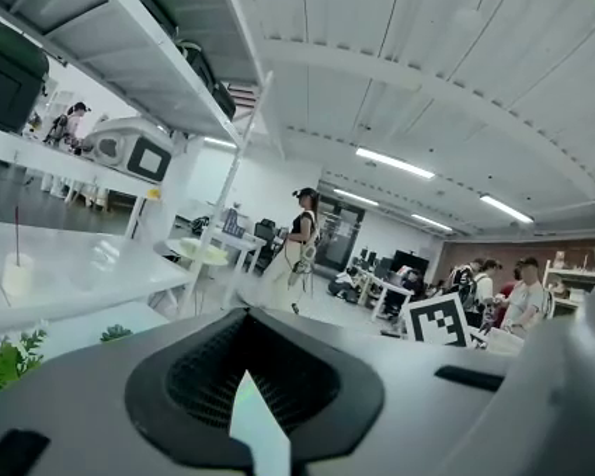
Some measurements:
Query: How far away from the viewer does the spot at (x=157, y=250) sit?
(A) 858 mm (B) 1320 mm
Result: (B) 1320 mm
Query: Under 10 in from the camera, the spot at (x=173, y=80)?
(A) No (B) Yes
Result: (A) No
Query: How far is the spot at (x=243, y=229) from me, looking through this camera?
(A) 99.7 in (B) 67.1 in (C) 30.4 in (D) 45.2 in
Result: (A) 99.7 in
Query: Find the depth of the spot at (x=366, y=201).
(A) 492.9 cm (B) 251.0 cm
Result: (A) 492.9 cm
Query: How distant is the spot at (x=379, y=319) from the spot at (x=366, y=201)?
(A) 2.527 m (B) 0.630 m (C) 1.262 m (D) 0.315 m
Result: (A) 2.527 m
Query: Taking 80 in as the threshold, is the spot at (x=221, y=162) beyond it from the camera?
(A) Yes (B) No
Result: (A) Yes
